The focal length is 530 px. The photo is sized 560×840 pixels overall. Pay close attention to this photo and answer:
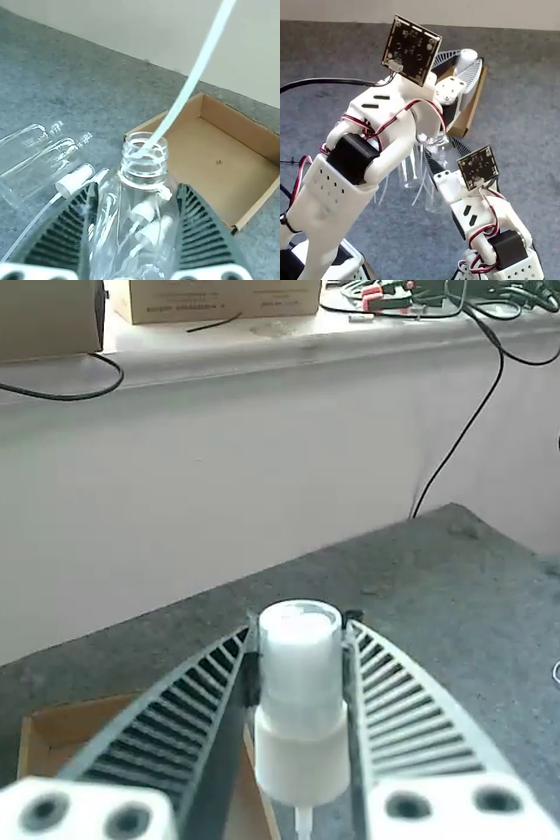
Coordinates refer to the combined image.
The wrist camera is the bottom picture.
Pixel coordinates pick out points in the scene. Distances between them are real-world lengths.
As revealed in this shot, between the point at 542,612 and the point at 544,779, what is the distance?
221 millimetres

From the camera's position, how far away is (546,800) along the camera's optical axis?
402 mm

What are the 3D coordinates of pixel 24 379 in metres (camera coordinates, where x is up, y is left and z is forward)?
(0.112, 0.160, 0.329)

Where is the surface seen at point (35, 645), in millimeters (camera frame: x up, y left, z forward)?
(-78, 223, 483)

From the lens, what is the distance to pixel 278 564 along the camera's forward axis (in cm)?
62.4

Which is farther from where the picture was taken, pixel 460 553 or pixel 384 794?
pixel 460 553

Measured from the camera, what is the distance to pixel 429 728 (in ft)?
0.303

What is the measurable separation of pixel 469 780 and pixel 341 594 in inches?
20.27

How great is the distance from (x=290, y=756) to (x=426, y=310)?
0.537m

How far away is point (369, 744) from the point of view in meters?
0.091

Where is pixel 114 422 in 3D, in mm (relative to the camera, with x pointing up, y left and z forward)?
(110, 132, 422)

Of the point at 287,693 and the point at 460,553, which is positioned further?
the point at 460,553

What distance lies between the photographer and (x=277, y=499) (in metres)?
0.568

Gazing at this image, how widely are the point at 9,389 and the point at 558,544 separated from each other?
1027 millimetres

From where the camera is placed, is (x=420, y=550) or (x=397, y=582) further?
(x=420, y=550)

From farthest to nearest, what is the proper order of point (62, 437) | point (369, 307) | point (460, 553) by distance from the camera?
point (460, 553)
point (369, 307)
point (62, 437)

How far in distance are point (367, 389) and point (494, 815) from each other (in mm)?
537

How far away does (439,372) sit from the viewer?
2.005 ft

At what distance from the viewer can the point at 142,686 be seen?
467 millimetres

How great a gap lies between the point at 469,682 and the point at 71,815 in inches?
18.78

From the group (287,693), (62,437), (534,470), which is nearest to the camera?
(287,693)

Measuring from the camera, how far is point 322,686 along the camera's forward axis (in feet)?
0.415

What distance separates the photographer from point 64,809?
7.5 centimetres
